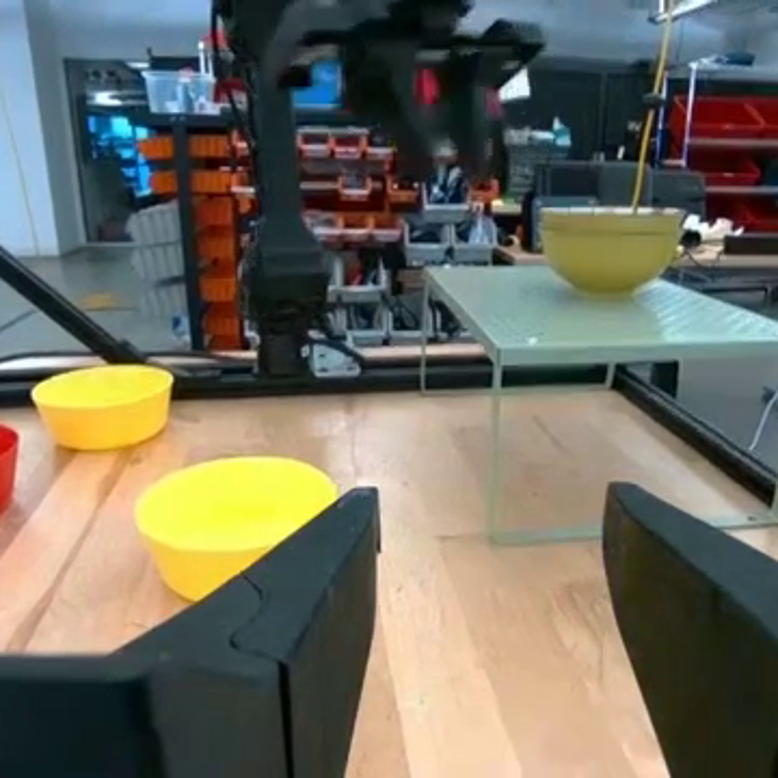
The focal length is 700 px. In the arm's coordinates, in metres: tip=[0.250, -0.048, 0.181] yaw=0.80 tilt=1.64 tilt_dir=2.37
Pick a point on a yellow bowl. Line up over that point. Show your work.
Yellow bowl: at (221, 511)
Spot straight below the gripper: below the image
Error right in the image ≈ -0.144 m
Error up in the image ≈ 0.337 m
Image right, in the arm's axes = (cos(yaw), sin(yaw)) = (cos(0.80), sin(0.80)) = (0.697, 0.717)
Image up, in the arm's axes = (-sin(yaw), cos(yaw)) = (-0.717, 0.697)
Move = error right × image right + error up × image up = -0.144 × (0.697, 0.717) + 0.337 × (-0.717, 0.697) = (-0.342, 0.132) m
Goal = tip + move = (0.250, -0.048) + (-0.342, 0.132) = (-0.092, 0.084) m
Distance to move = √((-0.342)² + 0.132²) = 0.367 m
Already lined up (within 0.02 m)? 0.367 ≥ 0.02, so no
